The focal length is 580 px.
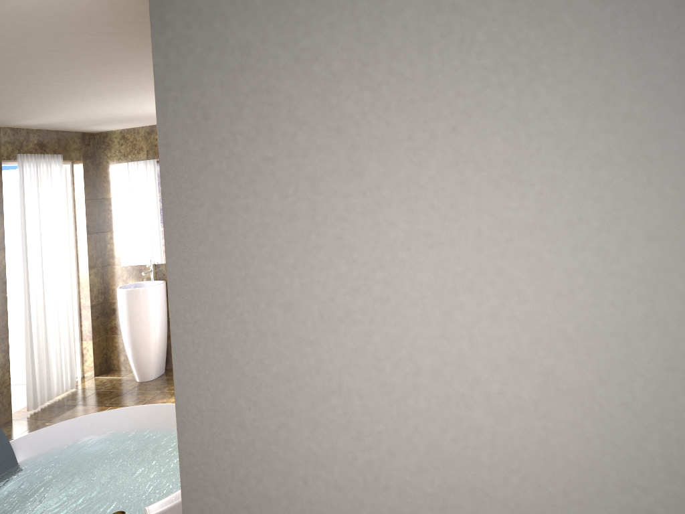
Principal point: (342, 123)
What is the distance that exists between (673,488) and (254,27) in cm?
144

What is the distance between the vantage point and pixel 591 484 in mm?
1275

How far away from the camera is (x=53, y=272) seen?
5430 mm

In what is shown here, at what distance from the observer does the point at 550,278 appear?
1.32 m

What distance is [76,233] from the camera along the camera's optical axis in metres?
6.01

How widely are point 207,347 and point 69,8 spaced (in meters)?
1.39

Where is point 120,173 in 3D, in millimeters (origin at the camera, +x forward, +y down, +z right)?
(6129, 527, -2351)

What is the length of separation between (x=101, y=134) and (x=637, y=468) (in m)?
5.98

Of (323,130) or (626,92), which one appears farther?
(323,130)

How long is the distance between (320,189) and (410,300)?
13.9 inches

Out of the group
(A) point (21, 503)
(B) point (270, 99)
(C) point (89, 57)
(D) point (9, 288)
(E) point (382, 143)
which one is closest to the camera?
(E) point (382, 143)

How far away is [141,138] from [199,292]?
4.85m

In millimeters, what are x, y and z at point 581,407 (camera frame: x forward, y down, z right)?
(1289, 633, 533)

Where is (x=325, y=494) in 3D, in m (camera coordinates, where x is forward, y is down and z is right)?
(1.44, 0.92, -0.04)

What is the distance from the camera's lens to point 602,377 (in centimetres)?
128

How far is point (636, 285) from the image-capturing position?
127 cm

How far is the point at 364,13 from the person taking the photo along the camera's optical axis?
1.49 metres

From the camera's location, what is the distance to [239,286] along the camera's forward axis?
5.05 ft

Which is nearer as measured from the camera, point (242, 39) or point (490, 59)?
point (490, 59)

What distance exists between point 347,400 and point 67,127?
500 centimetres

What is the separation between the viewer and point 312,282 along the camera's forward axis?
4.87ft

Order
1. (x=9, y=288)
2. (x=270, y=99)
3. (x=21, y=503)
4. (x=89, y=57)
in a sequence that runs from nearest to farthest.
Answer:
(x=270, y=99) < (x=89, y=57) < (x=21, y=503) < (x=9, y=288)

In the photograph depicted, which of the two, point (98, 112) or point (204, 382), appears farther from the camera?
point (98, 112)
